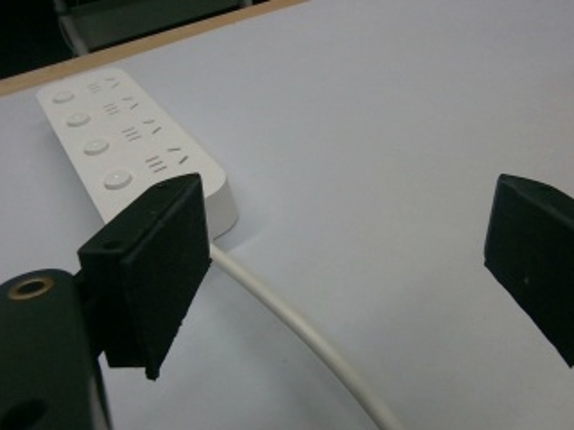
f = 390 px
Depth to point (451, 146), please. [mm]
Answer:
270 millimeters
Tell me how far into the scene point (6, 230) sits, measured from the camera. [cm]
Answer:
25.3 centimeters
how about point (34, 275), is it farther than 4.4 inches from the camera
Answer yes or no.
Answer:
no
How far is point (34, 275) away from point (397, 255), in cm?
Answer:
16.7 centimeters
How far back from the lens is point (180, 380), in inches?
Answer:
6.7 inches
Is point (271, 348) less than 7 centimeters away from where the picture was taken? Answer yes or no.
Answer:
no
